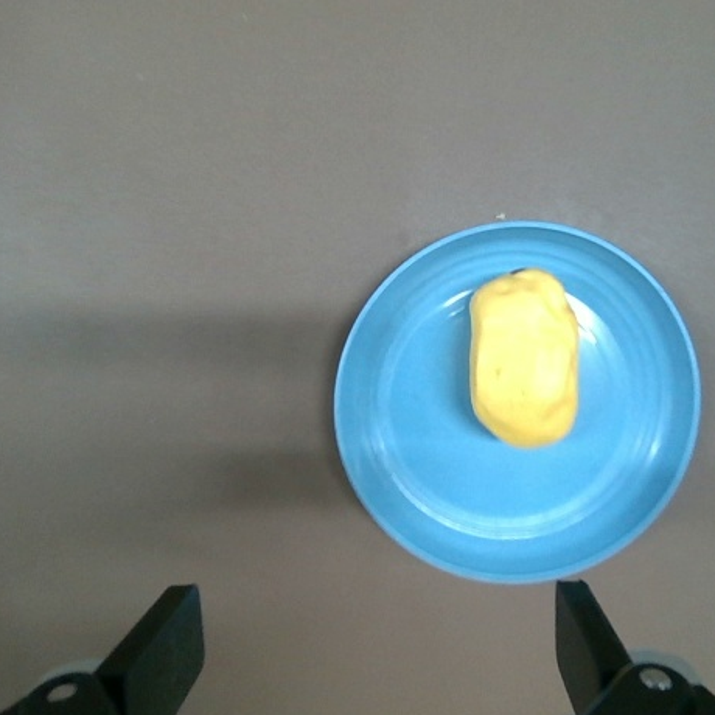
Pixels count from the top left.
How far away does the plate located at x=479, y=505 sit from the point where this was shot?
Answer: The camera is 34.4 cm from the plate located at x=479, y=505.
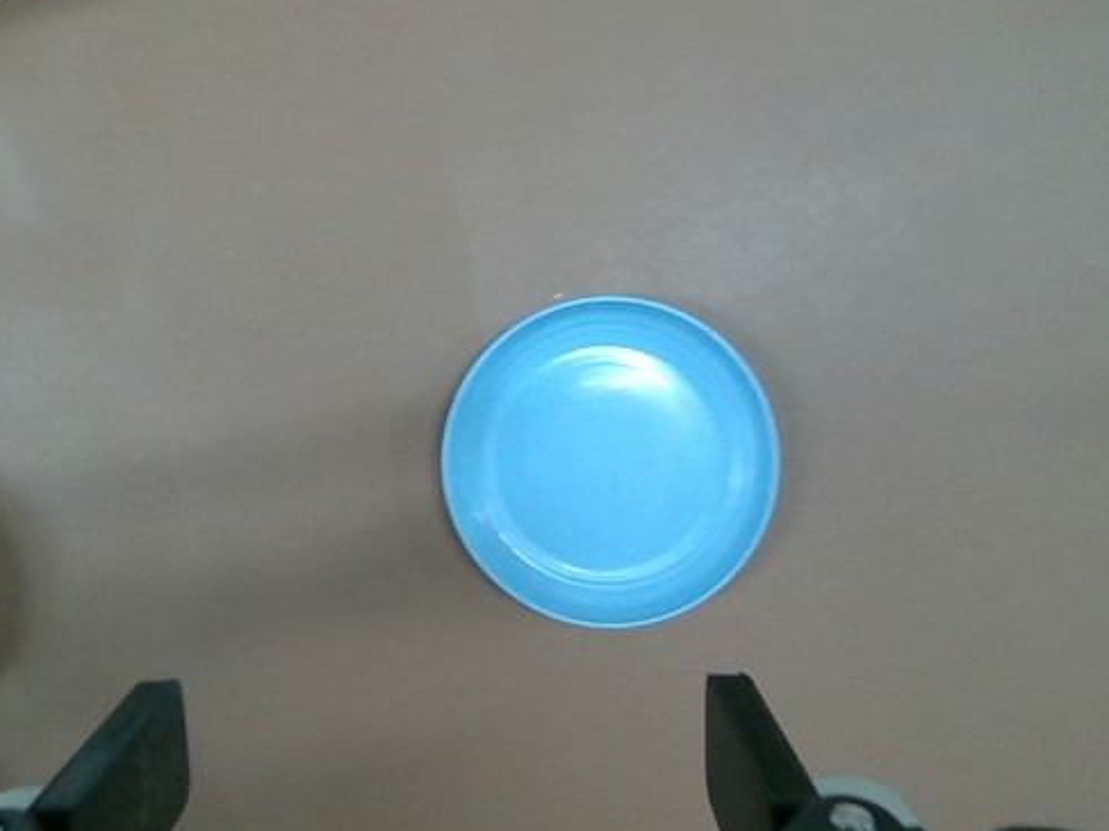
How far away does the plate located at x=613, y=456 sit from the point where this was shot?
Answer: The camera is 53.4 cm from the plate located at x=613, y=456.
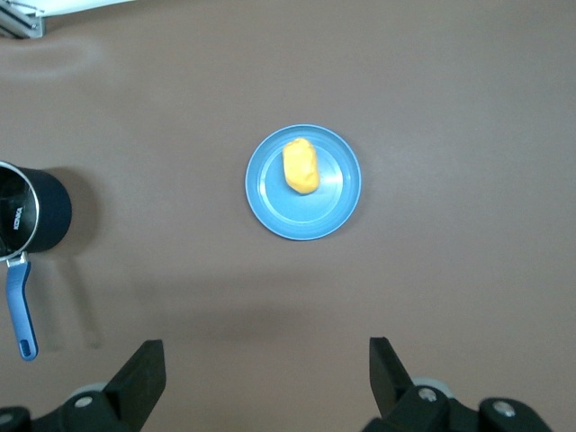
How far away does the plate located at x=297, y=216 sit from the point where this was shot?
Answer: The camera is 60.9 cm from the plate located at x=297, y=216.
